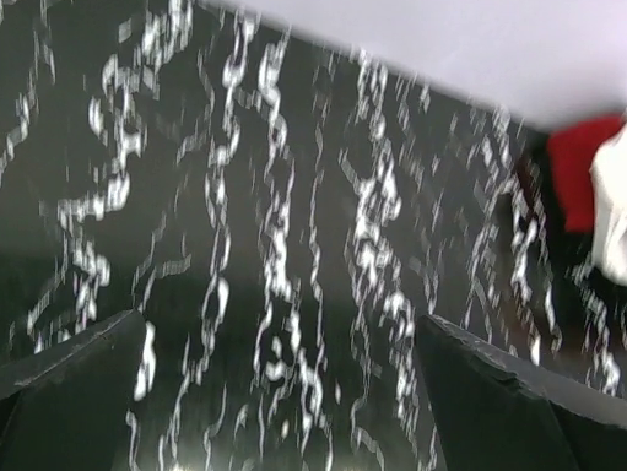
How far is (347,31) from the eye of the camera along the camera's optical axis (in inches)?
22.85

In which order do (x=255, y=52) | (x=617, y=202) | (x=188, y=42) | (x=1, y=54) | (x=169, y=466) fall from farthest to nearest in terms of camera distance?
(x=617, y=202) > (x=255, y=52) > (x=188, y=42) > (x=1, y=54) > (x=169, y=466)

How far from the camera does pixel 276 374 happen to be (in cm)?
39.9

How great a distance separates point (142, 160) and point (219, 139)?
0.079 meters

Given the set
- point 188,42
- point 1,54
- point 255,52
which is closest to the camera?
point 1,54

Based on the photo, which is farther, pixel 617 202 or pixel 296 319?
pixel 617 202

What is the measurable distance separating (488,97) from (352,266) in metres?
0.363

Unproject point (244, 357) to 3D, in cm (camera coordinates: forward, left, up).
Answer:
(39.3, 5.8, -10.2)

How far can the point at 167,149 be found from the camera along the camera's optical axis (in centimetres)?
43.6

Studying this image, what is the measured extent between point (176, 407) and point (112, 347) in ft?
0.865

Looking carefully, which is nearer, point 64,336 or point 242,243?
point 64,336

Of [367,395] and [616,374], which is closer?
[367,395]

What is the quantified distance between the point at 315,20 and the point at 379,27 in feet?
0.247

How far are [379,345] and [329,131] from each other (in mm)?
237

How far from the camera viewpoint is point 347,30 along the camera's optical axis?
22.77 inches

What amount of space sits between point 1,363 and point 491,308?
47.6 cm

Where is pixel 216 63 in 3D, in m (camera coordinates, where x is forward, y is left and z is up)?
(0.501, 0.101, 0.179)

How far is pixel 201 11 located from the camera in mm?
519

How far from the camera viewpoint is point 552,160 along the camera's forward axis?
688 mm

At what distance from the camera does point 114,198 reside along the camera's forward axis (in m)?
0.395

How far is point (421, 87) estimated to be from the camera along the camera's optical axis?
64.0cm

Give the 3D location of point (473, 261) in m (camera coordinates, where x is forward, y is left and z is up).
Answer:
(0.560, -0.183, -0.031)

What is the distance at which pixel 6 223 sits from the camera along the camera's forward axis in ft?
1.141
